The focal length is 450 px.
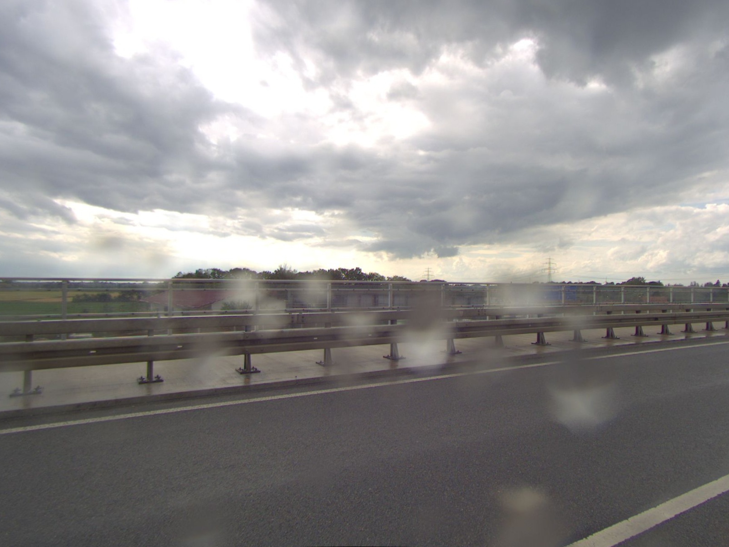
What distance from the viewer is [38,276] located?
796cm

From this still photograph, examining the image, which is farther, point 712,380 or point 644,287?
point 644,287

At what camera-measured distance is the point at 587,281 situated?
53.8 feet

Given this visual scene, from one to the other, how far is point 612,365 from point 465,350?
8.07 ft

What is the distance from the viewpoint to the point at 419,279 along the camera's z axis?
12.4 metres

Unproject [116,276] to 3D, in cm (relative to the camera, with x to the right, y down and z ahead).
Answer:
(-478, 6, 859)

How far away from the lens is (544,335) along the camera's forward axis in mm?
10772

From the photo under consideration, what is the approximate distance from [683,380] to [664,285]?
1492 cm

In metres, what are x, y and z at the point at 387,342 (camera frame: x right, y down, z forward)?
(0.40, 1.19, 8.04)

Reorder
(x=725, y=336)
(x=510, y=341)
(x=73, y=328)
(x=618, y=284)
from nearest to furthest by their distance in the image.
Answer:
(x=73, y=328), (x=510, y=341), (x=725, y=336), (x=618, y=284)

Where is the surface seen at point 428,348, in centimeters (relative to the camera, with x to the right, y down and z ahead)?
(122, 138, 858)

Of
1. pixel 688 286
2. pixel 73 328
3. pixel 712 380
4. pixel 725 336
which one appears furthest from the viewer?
pixel 688 286

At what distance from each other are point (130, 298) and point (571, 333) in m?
9.84

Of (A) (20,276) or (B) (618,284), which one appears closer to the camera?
(A) (20,276)

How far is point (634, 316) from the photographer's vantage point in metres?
11.6

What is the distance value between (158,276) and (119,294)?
77 cm

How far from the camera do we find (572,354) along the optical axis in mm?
8693

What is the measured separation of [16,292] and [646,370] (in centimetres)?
1081

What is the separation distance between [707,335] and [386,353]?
31.2 ft

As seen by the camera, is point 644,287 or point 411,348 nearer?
point 411,348

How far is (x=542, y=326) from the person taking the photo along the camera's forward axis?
9.70 meters

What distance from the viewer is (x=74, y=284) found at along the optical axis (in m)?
8.30

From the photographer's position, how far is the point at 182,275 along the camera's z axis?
9.16m
